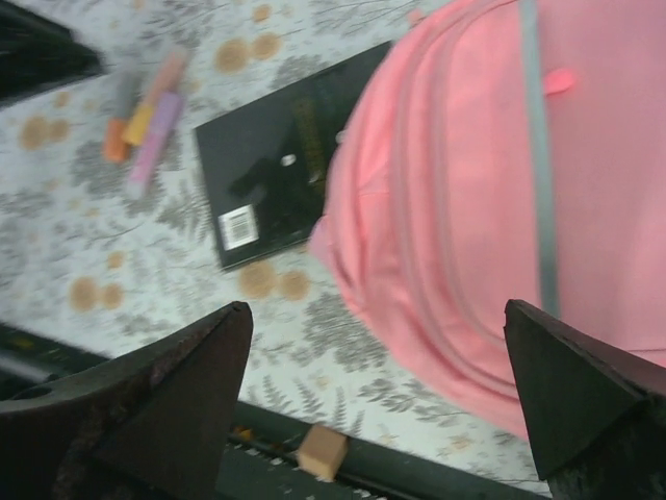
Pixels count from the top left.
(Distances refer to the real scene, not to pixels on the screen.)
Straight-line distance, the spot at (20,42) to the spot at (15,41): 0.002 m.
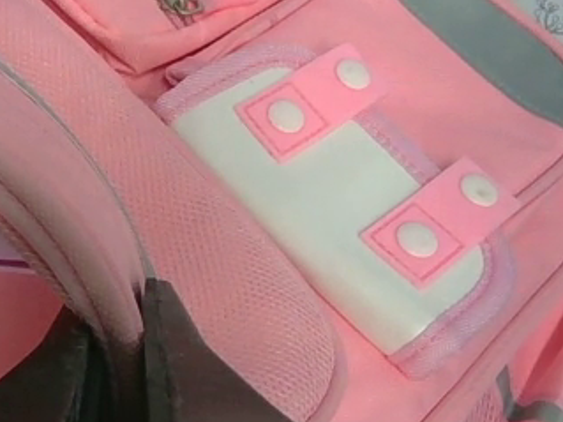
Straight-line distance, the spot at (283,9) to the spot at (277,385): 0.149 m.
